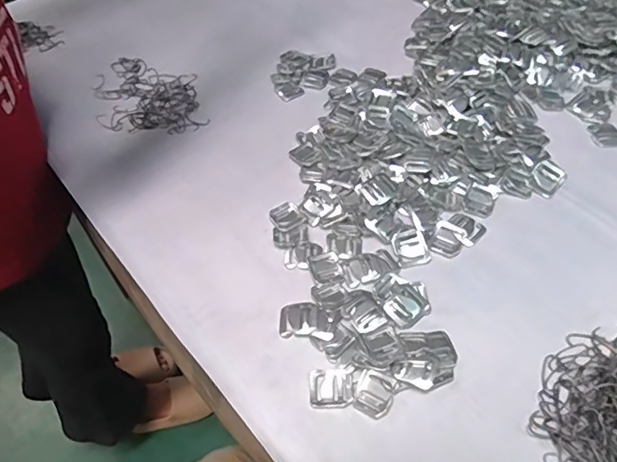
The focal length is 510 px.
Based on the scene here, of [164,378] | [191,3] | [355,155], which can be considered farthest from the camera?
[164,378]

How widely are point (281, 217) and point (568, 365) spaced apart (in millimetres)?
289

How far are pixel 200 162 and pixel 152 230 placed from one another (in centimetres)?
10.4

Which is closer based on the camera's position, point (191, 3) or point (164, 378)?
point (191, 3)

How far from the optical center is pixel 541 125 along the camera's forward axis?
58.9 cm

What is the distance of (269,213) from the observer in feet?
1.73

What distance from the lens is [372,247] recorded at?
19.62 inches

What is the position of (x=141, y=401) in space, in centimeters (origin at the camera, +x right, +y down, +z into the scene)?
(-30.6, 31.1, 92.3)

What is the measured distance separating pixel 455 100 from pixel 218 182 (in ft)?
0.93

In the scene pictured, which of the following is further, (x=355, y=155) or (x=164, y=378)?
(x=164, y=378)

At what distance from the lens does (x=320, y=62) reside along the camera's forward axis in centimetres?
67.9

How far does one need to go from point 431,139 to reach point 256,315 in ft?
0.91

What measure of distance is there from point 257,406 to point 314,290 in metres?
0.12

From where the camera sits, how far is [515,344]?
1.428ft

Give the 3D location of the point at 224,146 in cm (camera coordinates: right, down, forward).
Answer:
(-9.7, -9.7, 59.5)

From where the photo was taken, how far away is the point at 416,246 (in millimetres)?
492

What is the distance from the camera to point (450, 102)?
0.59 metres

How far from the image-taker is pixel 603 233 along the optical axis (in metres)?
0.50

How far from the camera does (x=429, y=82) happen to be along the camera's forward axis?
61.5 centimetres

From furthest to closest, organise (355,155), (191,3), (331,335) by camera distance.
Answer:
1. (191,3)
2. (355,155)
3. (331,335)

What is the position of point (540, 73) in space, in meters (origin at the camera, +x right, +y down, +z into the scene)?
(0.281, -0.190, 0.632)

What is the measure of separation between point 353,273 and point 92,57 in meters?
0.50
